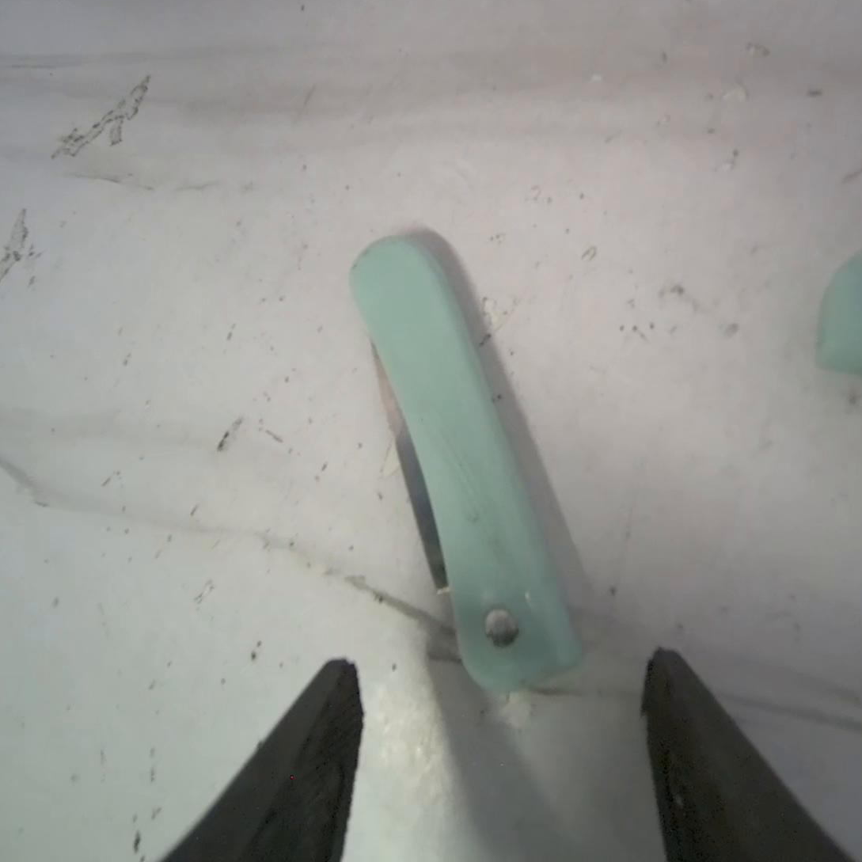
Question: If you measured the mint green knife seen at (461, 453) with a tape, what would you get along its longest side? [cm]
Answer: around 9.7 cm

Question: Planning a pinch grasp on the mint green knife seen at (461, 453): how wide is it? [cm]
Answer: around 2.1 cm

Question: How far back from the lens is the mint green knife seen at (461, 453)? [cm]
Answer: around 11.4 cm

